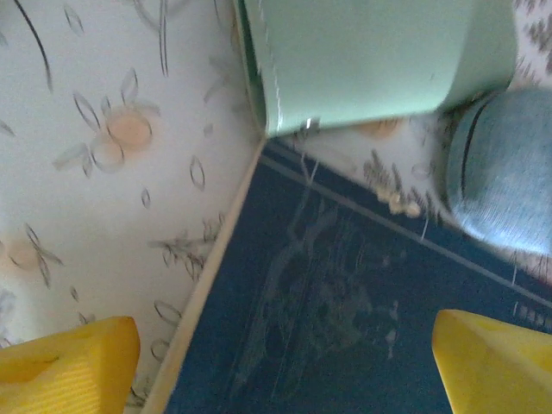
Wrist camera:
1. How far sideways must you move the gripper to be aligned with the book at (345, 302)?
right: 0.8 inches
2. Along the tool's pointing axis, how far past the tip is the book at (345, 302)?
0.6 inches
